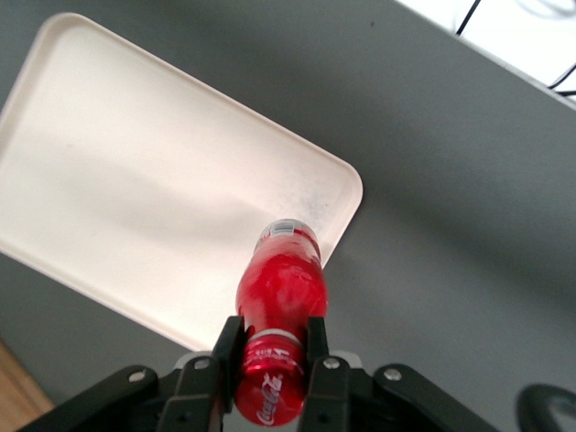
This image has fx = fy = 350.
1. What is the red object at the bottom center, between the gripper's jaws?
A Coca-Cola bottle
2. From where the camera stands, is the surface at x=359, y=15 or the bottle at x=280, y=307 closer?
the bottle at x=280, y=307
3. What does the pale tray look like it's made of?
Probably plastic
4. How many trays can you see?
One
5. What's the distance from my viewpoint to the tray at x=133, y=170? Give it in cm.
approximately 39.0 centimetres
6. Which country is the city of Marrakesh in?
Marrakesh is in Morocco.
